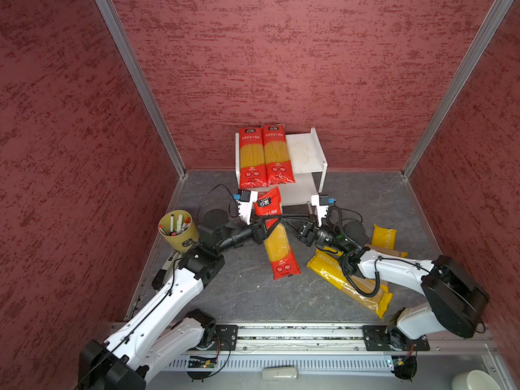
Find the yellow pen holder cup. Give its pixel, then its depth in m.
(172, 224), 0.897 m
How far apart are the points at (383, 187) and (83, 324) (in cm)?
124.4
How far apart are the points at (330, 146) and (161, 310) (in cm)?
93.8
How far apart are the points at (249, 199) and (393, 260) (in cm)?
38.4
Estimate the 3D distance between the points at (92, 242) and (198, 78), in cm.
65.8
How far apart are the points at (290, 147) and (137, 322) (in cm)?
64.6
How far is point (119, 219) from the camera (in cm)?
79.5
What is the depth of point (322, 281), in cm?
87.7
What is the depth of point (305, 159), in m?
0.81
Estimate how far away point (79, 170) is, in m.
0.64
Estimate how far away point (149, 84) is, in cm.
91.7
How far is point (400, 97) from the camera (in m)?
0.95
